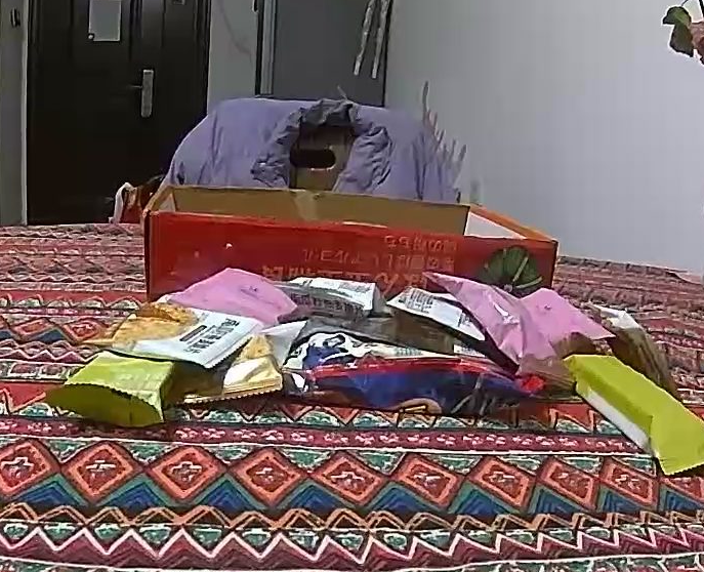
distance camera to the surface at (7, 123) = 4.329 m
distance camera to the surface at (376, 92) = 3.353 m
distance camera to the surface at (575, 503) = 0.320 m
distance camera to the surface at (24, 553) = 0.233 m
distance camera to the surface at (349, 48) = 3.280 m
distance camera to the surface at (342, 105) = 1.508 m
